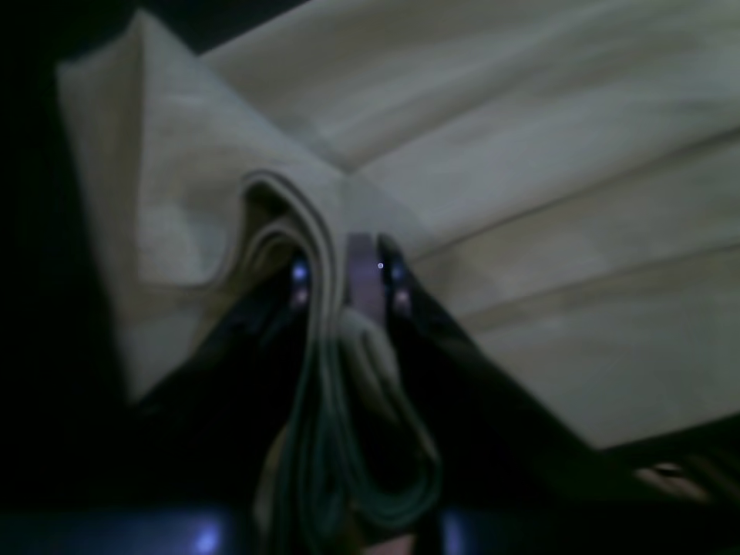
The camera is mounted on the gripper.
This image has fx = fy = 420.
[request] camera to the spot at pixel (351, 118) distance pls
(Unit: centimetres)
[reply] About 14.5 centimetres
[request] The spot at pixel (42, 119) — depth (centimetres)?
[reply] About 16.5 centimetres
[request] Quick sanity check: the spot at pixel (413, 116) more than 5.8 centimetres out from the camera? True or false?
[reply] True
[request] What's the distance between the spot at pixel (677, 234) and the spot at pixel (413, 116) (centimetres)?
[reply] About 9.6 centimetres
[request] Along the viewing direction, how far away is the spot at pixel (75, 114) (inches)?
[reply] About 6.3 inches
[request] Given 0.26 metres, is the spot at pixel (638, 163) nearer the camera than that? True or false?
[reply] True
